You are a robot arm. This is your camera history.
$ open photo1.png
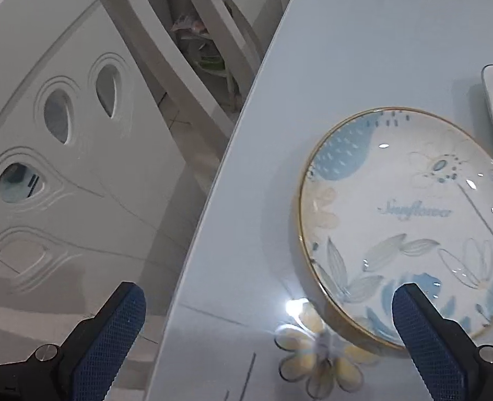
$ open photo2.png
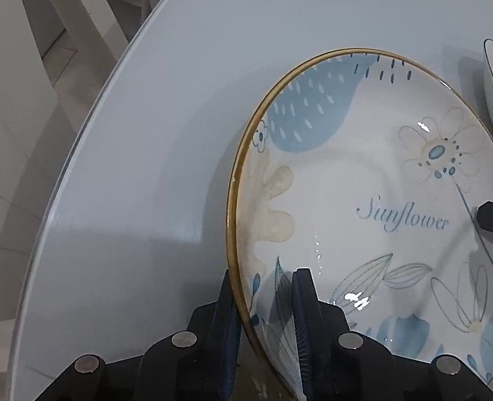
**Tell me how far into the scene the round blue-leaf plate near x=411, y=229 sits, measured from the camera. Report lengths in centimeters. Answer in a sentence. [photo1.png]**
That's 22.5cm.

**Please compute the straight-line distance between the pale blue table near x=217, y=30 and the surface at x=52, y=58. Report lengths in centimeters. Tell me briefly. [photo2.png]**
Roughly 100.7cm.

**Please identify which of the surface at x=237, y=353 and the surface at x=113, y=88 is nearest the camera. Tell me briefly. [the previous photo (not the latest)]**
The surface at x=237, y=353, I think.

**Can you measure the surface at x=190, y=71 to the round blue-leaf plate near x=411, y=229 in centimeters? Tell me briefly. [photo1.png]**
About 28.8cm apart.

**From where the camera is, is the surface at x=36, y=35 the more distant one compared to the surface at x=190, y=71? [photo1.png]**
no

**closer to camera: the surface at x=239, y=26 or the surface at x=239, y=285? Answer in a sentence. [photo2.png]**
The surface at x=239, y=285 is nearer.

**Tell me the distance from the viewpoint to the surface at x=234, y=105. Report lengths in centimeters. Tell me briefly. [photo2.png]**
About 15.3cm.

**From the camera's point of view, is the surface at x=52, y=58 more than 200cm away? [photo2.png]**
no

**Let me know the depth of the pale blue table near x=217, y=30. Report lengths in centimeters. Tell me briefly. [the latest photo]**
16.3cm.

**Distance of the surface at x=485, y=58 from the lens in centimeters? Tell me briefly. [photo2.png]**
About 19.4cm from the camera.

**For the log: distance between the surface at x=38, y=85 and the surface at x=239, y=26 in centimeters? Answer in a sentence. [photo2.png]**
That's roughly 15.5cm.

